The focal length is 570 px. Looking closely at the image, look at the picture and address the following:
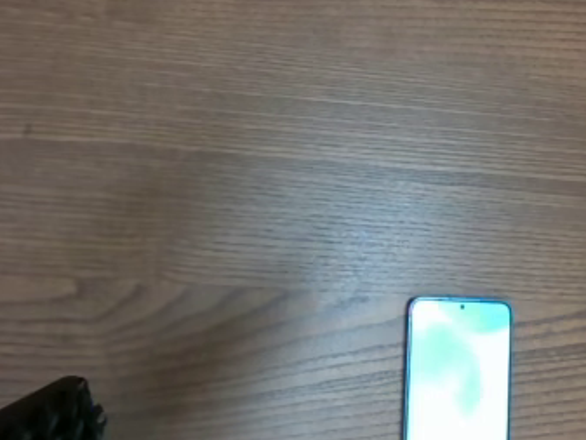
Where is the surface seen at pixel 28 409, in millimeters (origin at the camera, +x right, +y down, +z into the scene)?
(-37, 27, 87)

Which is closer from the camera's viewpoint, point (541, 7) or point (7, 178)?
point (7, 178)

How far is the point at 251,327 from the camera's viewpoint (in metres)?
0.38

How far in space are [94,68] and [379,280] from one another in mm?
237

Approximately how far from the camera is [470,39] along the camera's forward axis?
0.41 meters

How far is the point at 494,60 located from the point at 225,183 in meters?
0.22

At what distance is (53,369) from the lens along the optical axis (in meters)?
0.37

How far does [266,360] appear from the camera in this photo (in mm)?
380

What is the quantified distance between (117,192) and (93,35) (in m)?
0.11

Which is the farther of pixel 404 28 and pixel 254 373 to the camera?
pixel 404 28

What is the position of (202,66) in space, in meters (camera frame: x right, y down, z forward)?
(-0.060, -0.104, 0.395)

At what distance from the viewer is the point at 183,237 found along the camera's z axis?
38.4cm

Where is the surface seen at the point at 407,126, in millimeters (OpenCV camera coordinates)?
(83, -68, 400)

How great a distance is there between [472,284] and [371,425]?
0.12m

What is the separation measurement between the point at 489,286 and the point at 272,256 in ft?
0.51

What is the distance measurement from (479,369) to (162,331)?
21.3cm

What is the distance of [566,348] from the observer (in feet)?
1.29

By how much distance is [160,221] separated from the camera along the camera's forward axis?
1.260 feet

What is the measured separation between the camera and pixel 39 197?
38.1 cm

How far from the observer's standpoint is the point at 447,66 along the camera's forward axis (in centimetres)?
40.6
